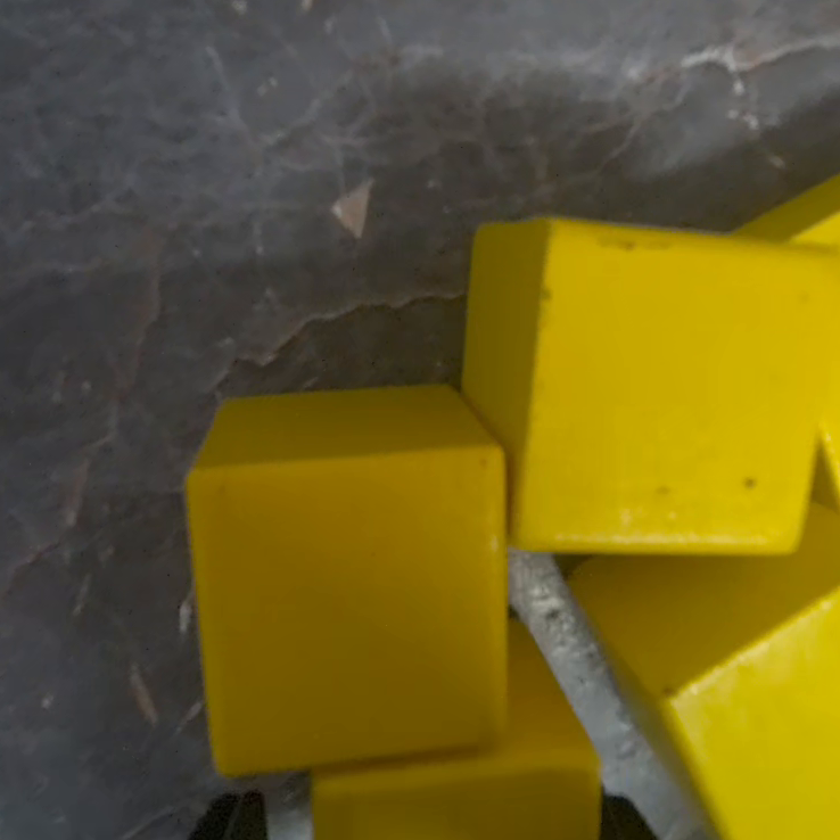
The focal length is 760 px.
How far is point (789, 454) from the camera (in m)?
0.076
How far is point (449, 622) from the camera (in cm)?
7.5
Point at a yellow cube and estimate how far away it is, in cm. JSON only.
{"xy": [651, 348], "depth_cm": 7.3}
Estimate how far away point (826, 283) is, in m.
0.074
